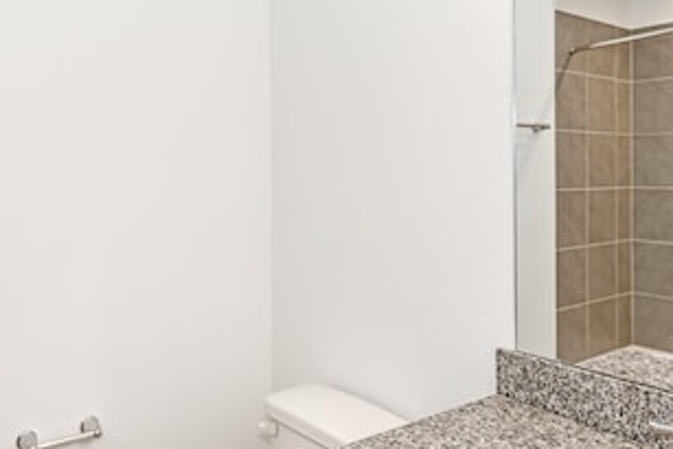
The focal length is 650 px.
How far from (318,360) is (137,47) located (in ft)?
3.19

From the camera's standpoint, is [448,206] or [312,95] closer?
[448,206]

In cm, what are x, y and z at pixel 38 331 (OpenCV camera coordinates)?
(-72, 25, 157)

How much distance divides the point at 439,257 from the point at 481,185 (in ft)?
0.64

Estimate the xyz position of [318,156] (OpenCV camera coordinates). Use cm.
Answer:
(-5, -19, 176)

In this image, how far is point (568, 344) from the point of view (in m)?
1.22

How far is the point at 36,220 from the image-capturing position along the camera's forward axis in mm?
1554

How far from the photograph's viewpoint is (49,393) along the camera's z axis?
5.23 ft

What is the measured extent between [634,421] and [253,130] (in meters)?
1.25

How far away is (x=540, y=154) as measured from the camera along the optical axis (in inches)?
49.3

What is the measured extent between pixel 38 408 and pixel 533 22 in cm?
142

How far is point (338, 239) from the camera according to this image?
171 centimetres

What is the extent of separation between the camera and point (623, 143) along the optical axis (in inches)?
45.5

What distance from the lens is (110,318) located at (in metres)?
1.67

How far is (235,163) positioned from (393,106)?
1.88 feet

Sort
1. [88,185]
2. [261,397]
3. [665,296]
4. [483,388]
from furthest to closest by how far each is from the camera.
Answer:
1. [261,397]
2. [88,185]
3. [483,388]
4. [665,296]

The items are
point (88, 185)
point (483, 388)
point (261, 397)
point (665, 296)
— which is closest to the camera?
point (665, 296)

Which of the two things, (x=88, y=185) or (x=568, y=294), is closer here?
(x=568, y=294)

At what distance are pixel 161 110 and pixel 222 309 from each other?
0.59 metres

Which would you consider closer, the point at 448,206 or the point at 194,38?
the point at 448,206

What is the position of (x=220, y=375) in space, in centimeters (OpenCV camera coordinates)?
(-34, 43, 190)

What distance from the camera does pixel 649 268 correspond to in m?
1.15

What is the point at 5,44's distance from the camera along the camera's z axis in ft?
4.87
